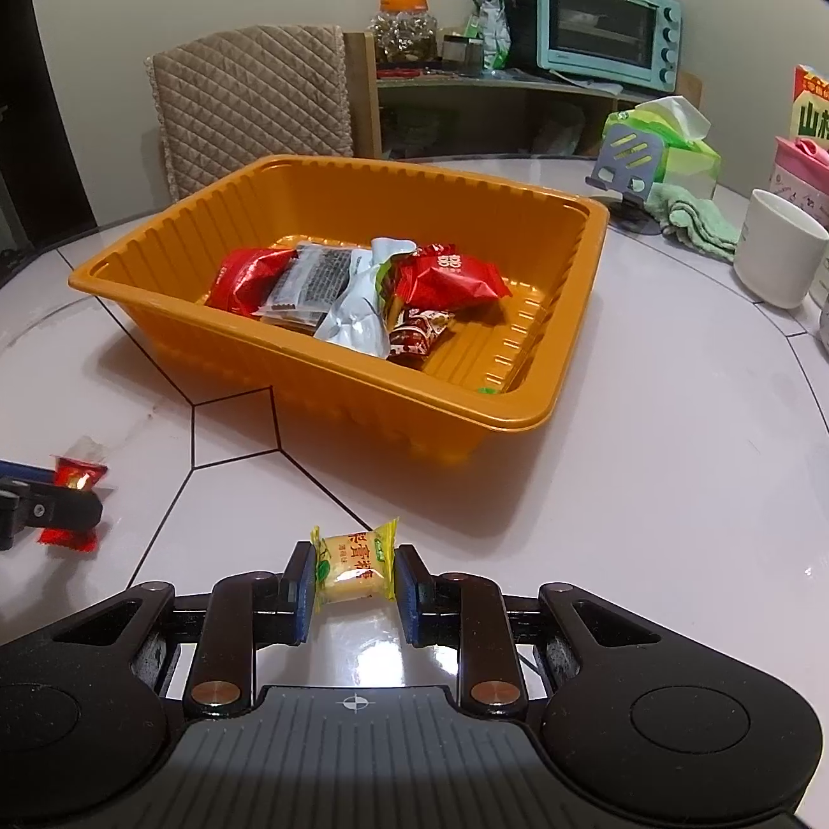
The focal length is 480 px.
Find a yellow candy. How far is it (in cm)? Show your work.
Location: (354, 565)
Endpoints: (353, 533), (359, 598)
Size in pixels = √((359 - 353)² + (598 - 533)²) = 65 px
Physical size ≈ 2.1 cm
Depth = focal length × physical size / size in pixels = 480 × 2.1 / 65 = 15.5 cm
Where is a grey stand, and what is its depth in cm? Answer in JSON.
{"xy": [634, 160], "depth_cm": 32.8}
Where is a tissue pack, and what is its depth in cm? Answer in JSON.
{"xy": [669, 134], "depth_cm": 36.2}
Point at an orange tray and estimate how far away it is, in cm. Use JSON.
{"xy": [484, 415], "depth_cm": 14.4}
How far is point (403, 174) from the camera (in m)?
0.299
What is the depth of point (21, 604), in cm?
18.2
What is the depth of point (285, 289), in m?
0.276
